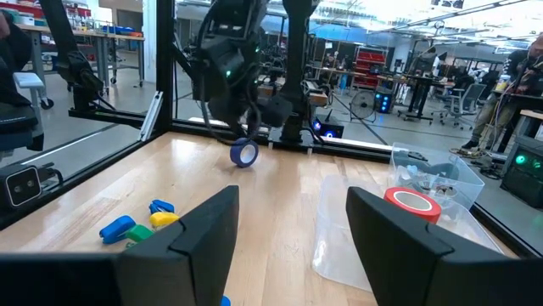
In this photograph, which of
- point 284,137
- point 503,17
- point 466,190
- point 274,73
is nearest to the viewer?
point 466,190

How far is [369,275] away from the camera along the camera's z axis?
0.087 meters

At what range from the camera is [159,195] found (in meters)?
0.453

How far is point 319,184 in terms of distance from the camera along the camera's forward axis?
57.3cm

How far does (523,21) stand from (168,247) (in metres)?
5.672

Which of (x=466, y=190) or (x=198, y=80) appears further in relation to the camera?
(x=466, y=190)

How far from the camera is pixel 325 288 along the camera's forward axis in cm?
31.4

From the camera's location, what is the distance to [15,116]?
1.307 meters

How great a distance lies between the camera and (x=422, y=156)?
0.675 meters

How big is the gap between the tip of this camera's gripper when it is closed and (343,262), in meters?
0.293

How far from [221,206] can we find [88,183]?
0.475 m

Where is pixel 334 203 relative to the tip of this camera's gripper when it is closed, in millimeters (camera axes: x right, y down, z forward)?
(104, 73, 397)

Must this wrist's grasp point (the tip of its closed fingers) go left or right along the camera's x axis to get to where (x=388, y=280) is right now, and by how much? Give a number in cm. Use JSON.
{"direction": "right", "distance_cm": 2.1}

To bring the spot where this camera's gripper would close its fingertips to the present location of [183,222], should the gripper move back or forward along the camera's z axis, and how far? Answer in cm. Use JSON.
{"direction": "back", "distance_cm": 3.5}

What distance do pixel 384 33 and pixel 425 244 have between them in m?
5.143

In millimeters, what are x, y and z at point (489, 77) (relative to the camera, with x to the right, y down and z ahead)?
(3346, -1168, 4179)

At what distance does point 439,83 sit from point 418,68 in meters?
0.409

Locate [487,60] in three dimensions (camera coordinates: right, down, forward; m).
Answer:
(3.413, -1.475, 4.314)

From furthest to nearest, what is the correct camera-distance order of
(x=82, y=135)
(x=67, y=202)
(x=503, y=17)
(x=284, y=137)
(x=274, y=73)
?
(x=503, y=17)
(x=82, y=135)
(x=274, y=73)
(x=284, y=137)
(x=67, y=202)

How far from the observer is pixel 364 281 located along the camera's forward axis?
332 mm

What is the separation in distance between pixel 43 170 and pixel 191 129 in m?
0.405

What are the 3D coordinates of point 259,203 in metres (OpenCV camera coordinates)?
(-0.023, 0.085, 0.473)

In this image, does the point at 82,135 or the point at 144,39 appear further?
the point at 144,39

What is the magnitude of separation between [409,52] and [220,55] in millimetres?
4993

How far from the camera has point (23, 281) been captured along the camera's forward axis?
35 mm

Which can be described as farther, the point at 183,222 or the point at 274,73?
the point at 274,73

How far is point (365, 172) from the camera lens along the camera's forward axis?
67.0 cm
